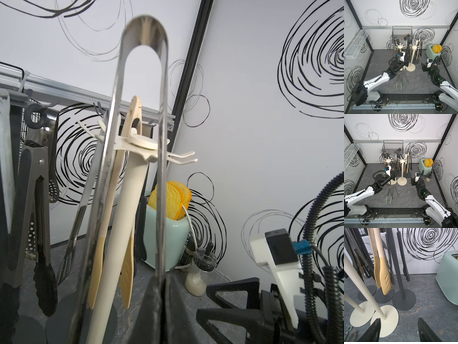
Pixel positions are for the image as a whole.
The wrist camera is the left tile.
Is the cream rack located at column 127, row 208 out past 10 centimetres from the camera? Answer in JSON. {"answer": true}
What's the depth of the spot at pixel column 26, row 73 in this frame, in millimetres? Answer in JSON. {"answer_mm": 363}
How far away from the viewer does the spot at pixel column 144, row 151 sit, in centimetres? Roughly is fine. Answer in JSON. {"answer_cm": 15}
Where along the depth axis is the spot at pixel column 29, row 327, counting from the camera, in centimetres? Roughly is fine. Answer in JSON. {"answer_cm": 35}
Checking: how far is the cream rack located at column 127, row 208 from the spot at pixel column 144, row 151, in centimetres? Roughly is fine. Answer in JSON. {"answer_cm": 5}
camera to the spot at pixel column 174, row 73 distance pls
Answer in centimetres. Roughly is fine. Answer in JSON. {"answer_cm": 72}
